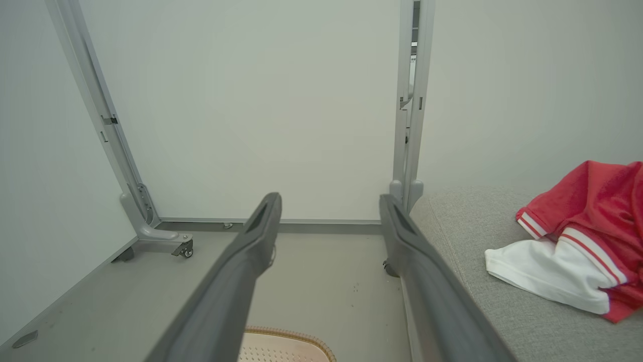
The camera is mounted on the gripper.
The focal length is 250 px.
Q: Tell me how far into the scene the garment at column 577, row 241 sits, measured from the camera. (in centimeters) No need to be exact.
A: Maybe 24 cm.
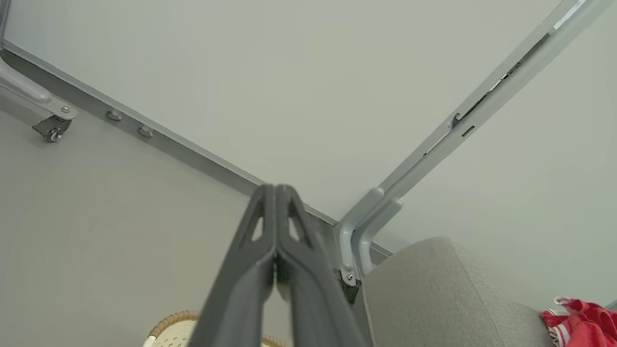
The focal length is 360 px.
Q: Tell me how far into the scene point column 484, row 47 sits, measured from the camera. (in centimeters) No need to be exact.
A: Maybe 79 cm.
